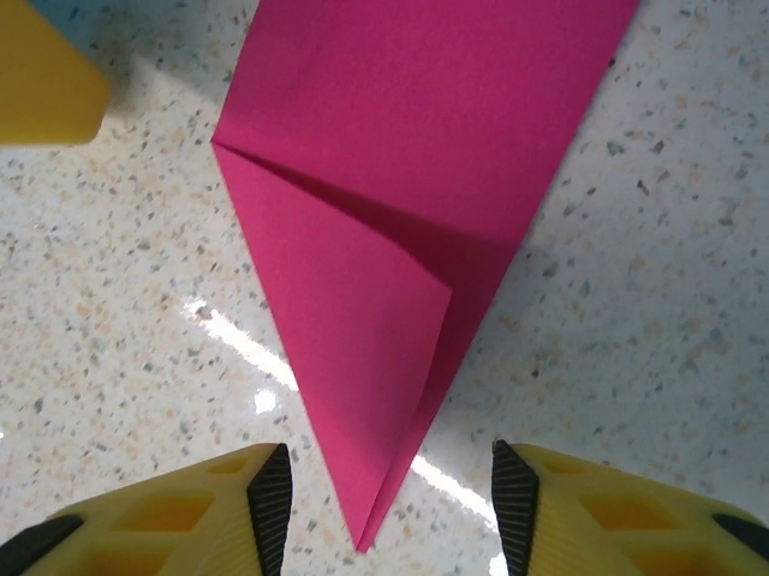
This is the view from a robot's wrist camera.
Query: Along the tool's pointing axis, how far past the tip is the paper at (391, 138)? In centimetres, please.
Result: approx. 7 cm
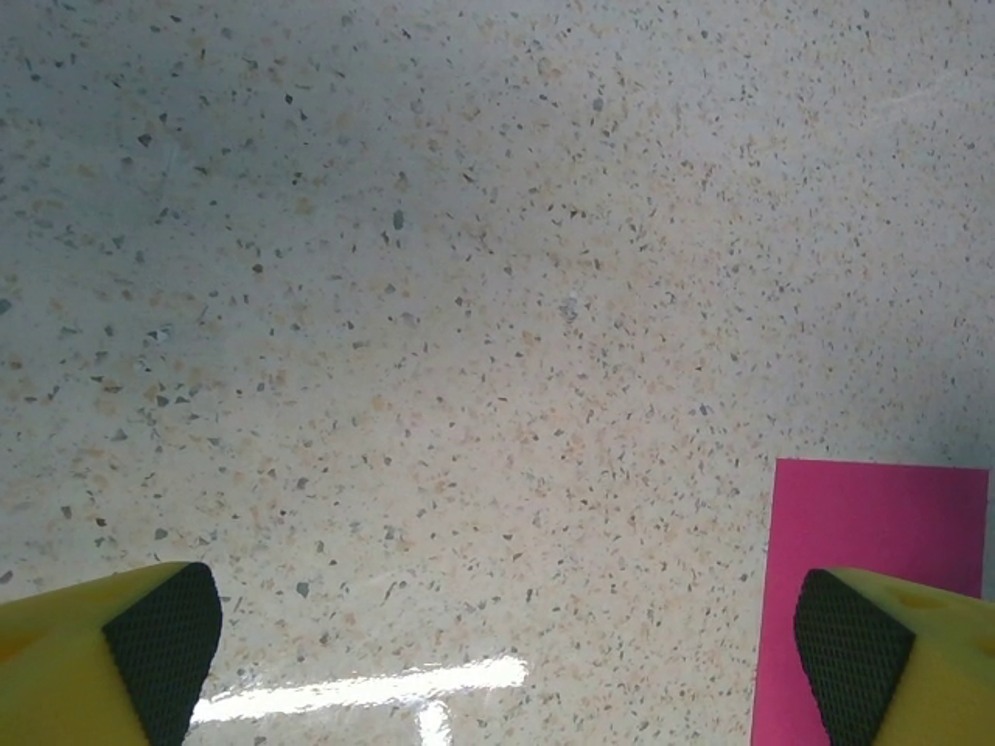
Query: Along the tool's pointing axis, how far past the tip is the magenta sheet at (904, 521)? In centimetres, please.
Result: approx. 18 cm
